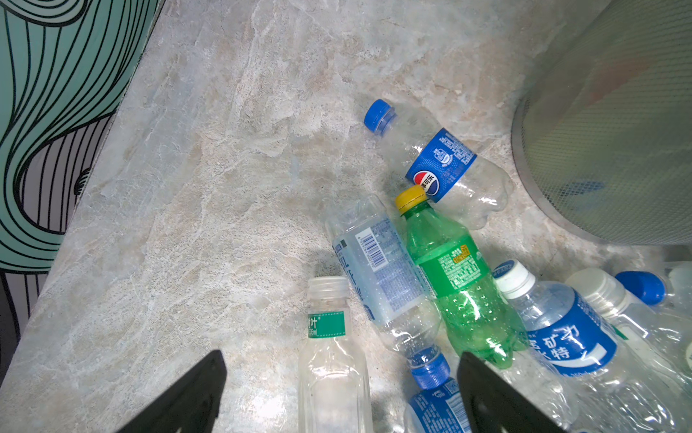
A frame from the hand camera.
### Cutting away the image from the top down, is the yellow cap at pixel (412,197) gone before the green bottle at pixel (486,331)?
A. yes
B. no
A. yes

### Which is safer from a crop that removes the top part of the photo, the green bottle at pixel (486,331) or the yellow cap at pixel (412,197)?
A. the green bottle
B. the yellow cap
A. the green bottle

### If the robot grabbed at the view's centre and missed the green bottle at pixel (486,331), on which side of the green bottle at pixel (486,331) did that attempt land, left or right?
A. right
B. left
B. left

